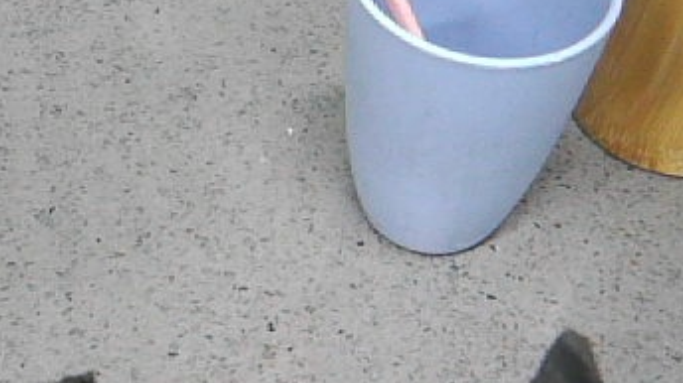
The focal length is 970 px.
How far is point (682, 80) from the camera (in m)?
0.34
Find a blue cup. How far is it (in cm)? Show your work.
Position in the image: (457, 116)
Edges: (348, 12), (569, 120)
Span in pixels = sqrt((569 - 348)^2 + (120 - 12)^2) = 246 px
Actual span: about 7.3 cm
Distance from the camera = focal length * actual span / span in pixels = 970 * 7.3 / 246 = 28.8 cm
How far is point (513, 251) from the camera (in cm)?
34.9
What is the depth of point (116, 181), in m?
0.36
